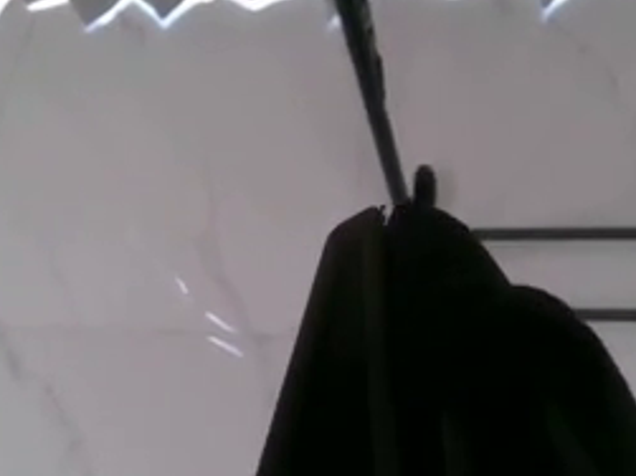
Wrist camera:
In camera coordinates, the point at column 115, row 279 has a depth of one hundred forty-four centimetres.
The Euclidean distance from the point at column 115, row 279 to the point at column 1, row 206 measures thirty-one centimetres.
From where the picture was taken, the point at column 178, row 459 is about one hundred twenty-six centimetres away.
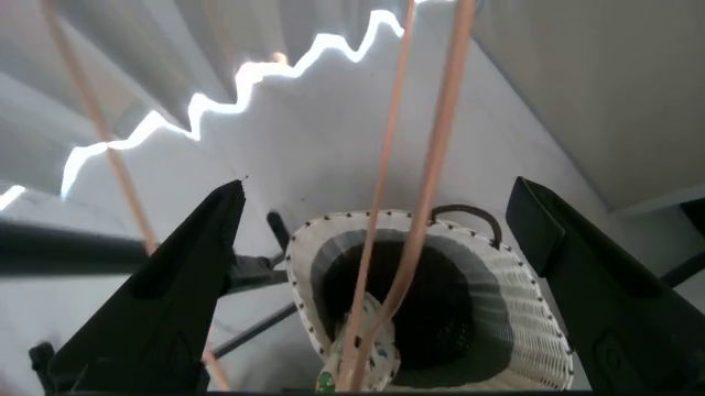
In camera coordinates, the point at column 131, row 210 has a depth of one hundred four centimetres.
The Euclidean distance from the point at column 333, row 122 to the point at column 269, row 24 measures thirty-three centimetres.
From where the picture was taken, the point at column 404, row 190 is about one hundred eleven centimetres away.
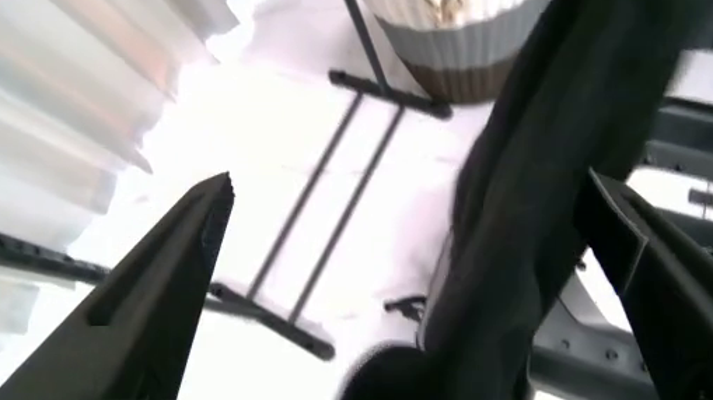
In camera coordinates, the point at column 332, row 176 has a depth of one hundred twenty-nine centimetres.
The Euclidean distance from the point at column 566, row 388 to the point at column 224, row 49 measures one hundred forty-nine centimetres.
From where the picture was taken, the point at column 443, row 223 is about one hundred fifteen centimetres away.
